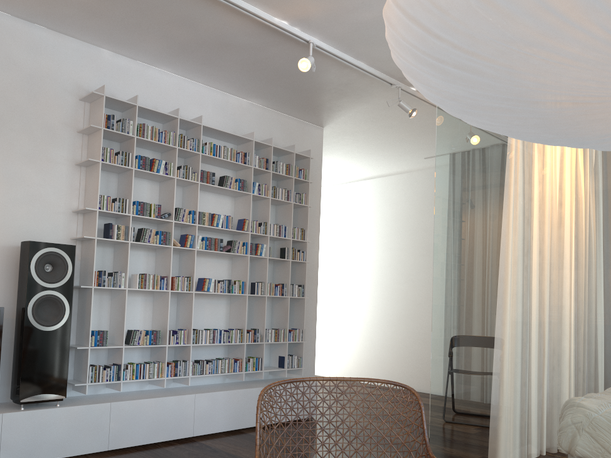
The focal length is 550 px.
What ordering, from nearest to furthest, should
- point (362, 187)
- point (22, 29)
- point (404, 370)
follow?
point (22, 29) → point (404, 370) → point (362, 187)

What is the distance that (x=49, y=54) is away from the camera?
3.82m

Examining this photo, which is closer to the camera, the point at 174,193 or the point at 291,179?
the point at 174,193

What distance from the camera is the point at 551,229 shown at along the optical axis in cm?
250

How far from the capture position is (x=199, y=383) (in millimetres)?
4410

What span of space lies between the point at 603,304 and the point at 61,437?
120 inches

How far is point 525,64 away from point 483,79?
0.38ft

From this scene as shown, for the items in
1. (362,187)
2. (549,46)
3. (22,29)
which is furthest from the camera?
(362,187)

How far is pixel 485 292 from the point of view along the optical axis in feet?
8.80

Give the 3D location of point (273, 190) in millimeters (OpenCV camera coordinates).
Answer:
(-275, -335, 4872)

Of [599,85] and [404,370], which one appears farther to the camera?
[404,370]

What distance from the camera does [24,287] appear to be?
329 centimetres

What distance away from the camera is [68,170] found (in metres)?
3.84

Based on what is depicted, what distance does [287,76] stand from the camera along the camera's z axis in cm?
444

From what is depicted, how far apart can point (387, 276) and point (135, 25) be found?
4530 mm

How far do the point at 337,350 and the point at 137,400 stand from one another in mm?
4340

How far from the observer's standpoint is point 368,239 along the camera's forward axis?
24.6 feet

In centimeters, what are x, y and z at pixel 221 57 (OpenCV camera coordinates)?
(-61, -125, 416)

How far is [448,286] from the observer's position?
283 centimetres

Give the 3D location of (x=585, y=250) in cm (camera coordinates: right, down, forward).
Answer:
(120, 9, 238)

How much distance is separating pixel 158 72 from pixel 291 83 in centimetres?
104

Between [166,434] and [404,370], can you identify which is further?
[404,370]

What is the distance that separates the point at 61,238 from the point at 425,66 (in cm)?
320
